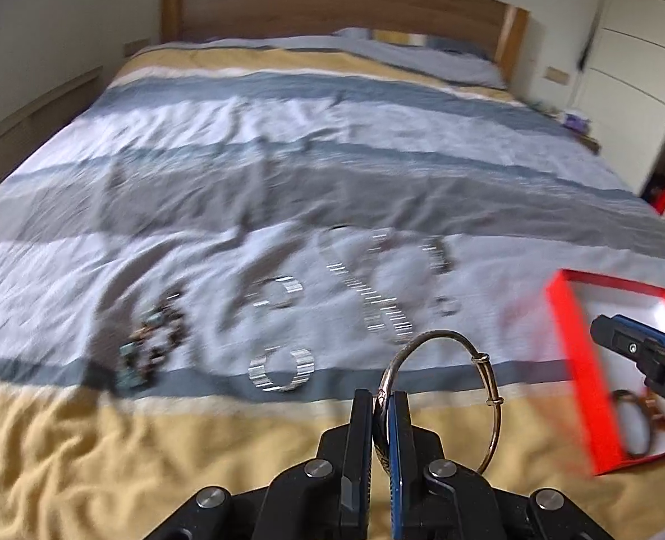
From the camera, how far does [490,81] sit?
1258 mm

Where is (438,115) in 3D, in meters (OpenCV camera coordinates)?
(0.252, -0.398, 0.788)

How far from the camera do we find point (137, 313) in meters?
0.27

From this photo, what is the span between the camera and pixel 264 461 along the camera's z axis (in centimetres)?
19.2

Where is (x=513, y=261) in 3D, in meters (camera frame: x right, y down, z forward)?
(0.209, -0.014, 0.364)

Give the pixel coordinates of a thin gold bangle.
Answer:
(442, 395)

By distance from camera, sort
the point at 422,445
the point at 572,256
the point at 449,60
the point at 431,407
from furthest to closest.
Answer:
1. the point at 449,60
2. the point at 572,256
3. the point at 431,407
4. the point at 422,445

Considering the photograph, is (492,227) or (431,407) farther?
(492,227)

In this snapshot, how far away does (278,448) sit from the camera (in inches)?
7.87

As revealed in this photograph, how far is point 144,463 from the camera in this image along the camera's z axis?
17.9 centimetres

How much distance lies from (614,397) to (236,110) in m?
0.83

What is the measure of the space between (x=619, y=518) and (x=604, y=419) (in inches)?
3.61

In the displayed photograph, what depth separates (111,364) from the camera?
23.3 cm

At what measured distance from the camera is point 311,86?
91.3cm

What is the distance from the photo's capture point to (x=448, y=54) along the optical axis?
1.28 metres

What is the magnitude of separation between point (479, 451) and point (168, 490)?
0.21m

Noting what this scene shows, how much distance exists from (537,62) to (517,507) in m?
2.19

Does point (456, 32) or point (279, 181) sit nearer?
point (279, 181)

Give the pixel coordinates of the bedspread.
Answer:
(91, 434)
